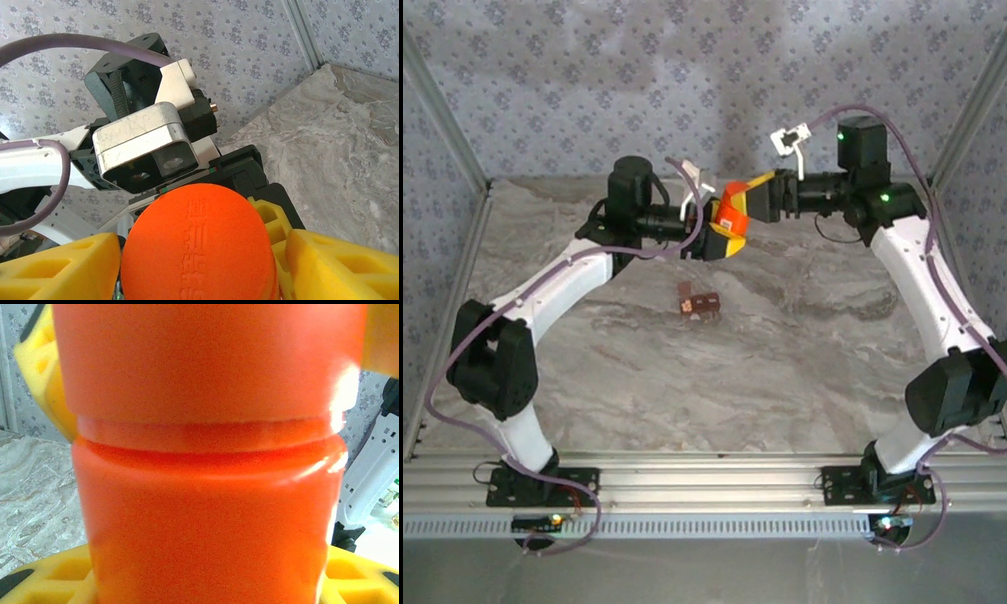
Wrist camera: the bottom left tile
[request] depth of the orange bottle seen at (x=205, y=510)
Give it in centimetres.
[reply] I'd say 4.5 centimetres.
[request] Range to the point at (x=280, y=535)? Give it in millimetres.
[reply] 48 millimetres.
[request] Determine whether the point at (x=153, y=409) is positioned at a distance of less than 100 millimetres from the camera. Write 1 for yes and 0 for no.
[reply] 1
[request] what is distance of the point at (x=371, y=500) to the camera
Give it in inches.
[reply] Maybe 15.4 inches.
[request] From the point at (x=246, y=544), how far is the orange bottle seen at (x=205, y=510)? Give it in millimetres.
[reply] roughly 11 millimetres
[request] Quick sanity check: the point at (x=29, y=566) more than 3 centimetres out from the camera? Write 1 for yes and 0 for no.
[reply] 1
